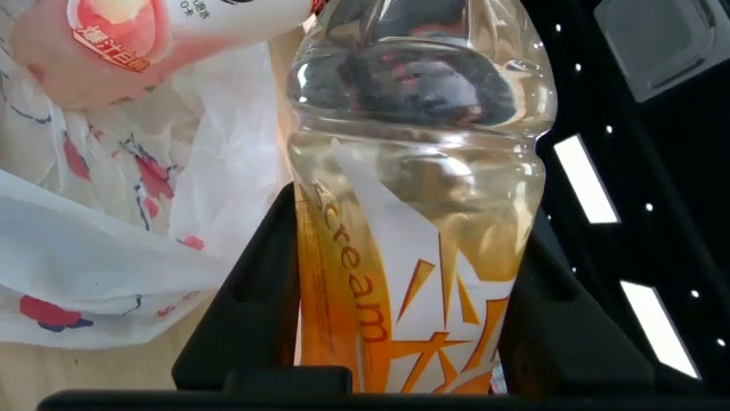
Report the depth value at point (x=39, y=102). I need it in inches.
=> 8.2 in
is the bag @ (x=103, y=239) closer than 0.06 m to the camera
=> no
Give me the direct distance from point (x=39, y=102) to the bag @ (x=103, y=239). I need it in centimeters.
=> 11.5 cm
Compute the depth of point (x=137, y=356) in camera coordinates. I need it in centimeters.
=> 19.5 cm
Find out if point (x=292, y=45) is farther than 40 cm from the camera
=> yes
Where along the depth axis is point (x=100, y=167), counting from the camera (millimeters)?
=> 235 mm
